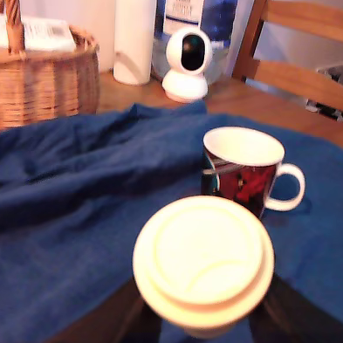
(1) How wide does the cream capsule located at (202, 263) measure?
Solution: About 34 mm, judging by the image.
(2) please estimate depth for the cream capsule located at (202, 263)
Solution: Estimated at 95 mm.
